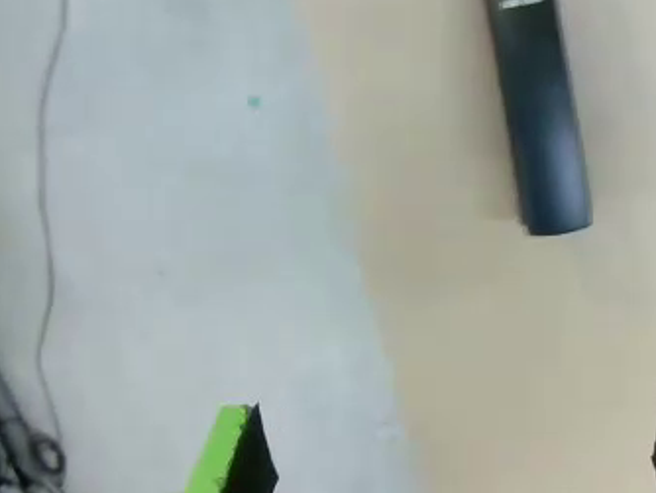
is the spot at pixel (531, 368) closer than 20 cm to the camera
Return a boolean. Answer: False
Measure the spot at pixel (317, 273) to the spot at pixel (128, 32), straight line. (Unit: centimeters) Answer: 61.2 cm.
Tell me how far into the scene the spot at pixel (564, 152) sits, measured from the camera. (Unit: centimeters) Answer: 27.6 cm.
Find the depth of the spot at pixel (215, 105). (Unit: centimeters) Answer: 134.7 cm.
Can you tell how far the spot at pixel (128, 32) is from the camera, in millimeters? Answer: 1347 mm.
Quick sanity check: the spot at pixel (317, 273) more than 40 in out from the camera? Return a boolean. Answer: True
